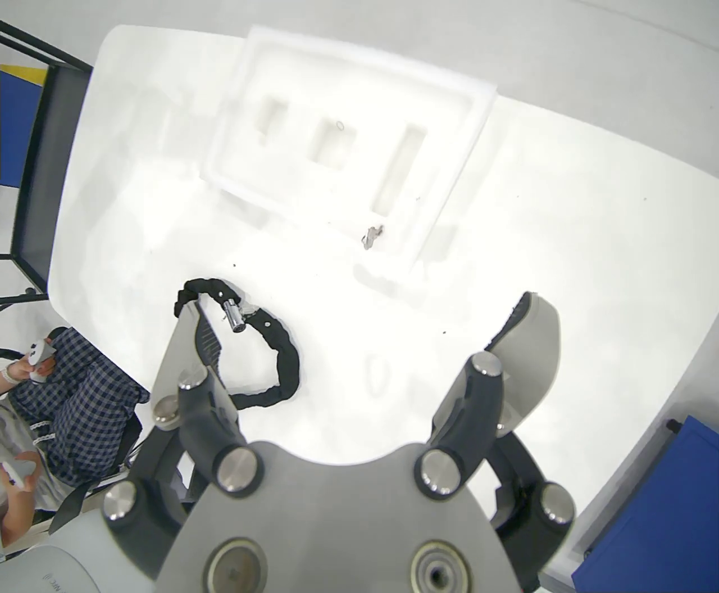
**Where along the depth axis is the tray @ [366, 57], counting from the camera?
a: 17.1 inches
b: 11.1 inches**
b: 11.1 inches

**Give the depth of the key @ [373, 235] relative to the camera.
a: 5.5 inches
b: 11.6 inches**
b: 11.6 inches

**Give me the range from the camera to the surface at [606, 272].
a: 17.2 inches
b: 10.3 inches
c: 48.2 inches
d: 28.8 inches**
b: 10.3 inches

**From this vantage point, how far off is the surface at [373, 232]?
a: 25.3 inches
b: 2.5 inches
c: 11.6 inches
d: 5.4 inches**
c: 11.6 inches

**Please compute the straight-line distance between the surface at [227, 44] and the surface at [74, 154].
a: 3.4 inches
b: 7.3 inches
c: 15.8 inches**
c: 15.8 inches

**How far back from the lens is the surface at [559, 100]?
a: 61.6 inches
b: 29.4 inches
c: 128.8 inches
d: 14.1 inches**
b: 29.4 inches

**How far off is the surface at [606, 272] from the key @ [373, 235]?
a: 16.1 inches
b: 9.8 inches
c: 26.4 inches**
b: 9.8 inches

